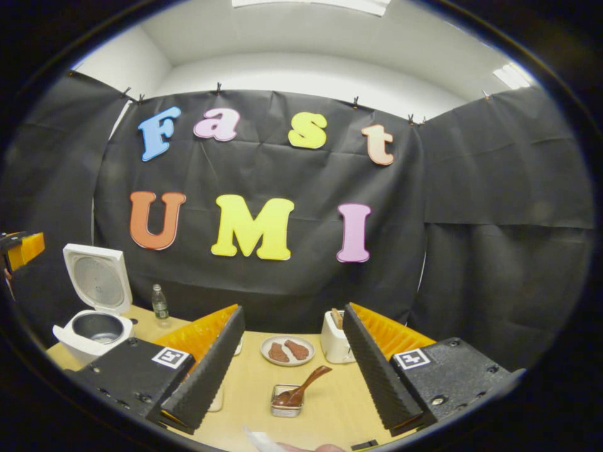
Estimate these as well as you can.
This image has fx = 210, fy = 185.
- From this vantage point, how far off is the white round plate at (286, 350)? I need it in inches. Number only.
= 24.1
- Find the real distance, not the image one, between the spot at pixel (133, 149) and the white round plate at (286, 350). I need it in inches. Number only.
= 51.1
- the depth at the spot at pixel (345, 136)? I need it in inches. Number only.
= 39.5
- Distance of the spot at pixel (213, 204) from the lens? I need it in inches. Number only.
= 33.6
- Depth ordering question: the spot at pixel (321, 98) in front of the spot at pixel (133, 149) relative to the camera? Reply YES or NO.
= NO
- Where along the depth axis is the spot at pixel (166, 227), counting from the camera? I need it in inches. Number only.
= 31.0
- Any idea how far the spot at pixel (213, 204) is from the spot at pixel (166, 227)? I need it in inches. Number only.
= 10.3
